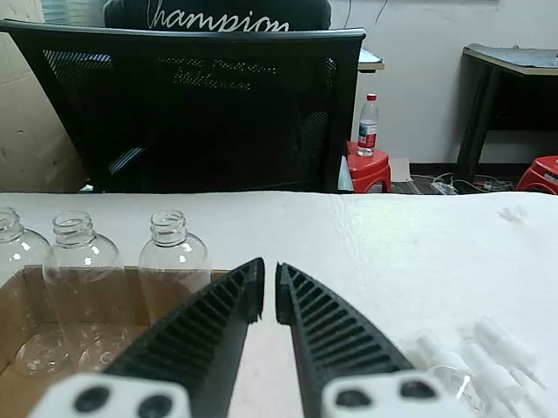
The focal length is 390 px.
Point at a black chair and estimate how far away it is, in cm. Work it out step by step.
Position in the image: (200, 104)
Endpoints: (53, 106), (352, 114)
Apparent size = sqrt((352 - 53)^2 + (114 - 106)^2) = 299 px
Actual size ≈ 45.4 cm
Distance from the camera = focal length * actual size / apparent size = 390 * 45.4 / 299 = 59.2 cm
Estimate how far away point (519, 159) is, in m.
2.253
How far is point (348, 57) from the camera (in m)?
0.507
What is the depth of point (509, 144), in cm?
219.8
